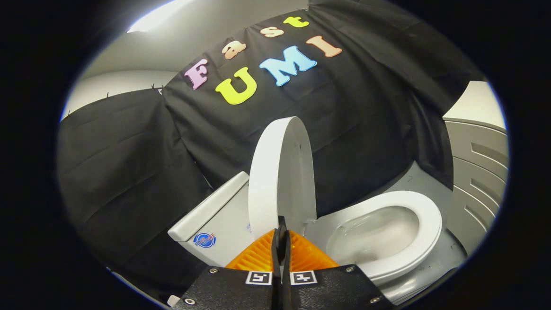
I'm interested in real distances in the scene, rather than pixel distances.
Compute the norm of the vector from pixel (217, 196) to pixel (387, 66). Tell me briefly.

Straight line: 1269 mm.

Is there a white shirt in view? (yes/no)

no

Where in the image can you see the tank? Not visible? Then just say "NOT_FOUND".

(213, 216)

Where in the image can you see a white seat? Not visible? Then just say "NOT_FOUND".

(410, 225)

